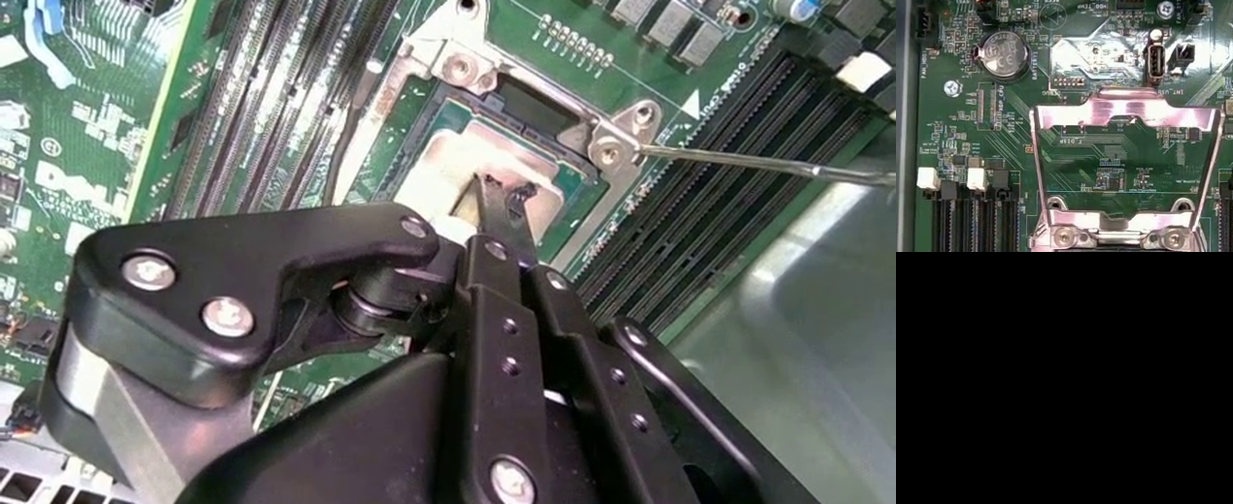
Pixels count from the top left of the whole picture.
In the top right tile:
Input: Looking at the coin battery located at (1004, 53), how wide is it? Roughly is fine.
Output: 2 cm wide.
Input: the depth at the coin battery located at (1004, 53)? Roughly is fine.
Output: The camera is 17 cm from the coin battery located at (1004, 53).
